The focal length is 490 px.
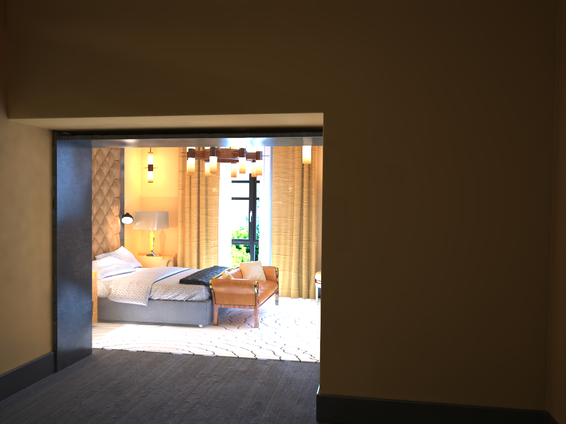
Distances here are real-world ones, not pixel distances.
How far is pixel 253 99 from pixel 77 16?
1.53 metres

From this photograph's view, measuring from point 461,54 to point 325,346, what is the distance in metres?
2.21

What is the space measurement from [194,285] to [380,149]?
3.58 m

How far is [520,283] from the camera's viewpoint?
3.26 metres

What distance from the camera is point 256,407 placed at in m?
3.75

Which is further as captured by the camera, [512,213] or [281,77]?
[281,77]

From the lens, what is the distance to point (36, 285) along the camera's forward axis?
4230mm

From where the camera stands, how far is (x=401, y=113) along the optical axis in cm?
336

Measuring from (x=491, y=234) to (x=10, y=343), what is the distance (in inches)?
147

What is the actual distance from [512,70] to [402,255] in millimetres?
1418

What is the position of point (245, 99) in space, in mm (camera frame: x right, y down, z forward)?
(-269, -890, 3538)

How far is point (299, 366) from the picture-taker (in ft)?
15.4

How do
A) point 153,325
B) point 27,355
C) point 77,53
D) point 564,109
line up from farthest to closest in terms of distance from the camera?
point 153,325 > point 27,355 > point 77,53 > point 564,109

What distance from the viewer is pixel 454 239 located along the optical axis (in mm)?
3324

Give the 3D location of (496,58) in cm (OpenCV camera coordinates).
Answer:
(142, -109, 325)

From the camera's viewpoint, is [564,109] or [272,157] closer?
[564,109]

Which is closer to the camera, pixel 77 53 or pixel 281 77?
pixel 281 77

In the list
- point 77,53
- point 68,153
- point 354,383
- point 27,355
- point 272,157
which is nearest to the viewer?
point 354,383

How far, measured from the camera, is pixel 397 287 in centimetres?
340

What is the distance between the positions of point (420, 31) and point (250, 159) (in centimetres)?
377

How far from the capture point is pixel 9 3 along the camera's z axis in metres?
3.83

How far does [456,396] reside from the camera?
3.35 meters

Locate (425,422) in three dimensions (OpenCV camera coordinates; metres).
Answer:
(0.98, 1.38, 3.37)
